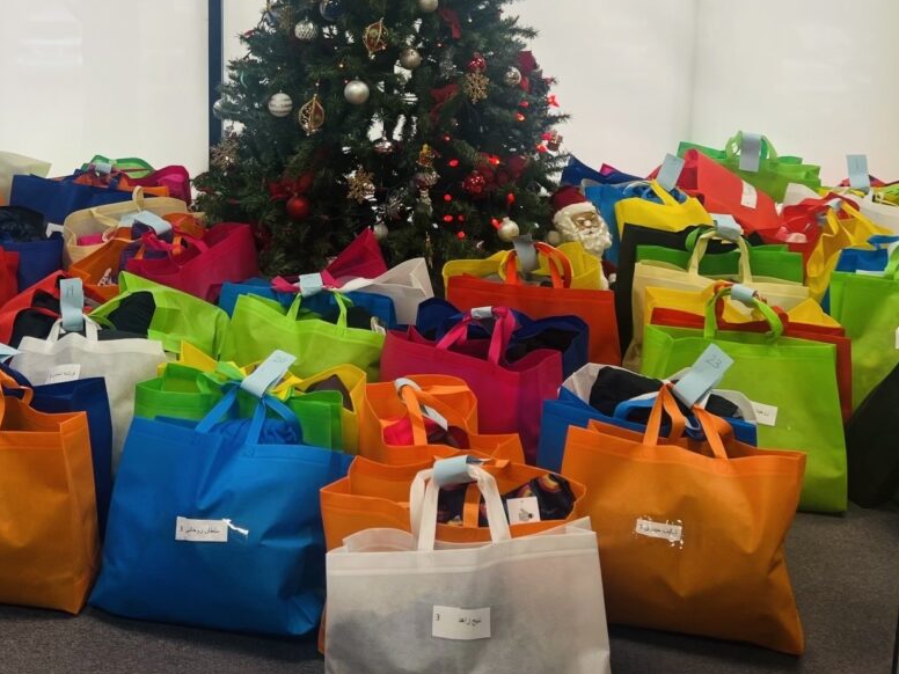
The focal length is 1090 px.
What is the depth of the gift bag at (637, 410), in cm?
199.0
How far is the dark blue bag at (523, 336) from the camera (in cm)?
232.8
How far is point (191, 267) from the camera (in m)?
2.891
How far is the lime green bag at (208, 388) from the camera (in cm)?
201.8
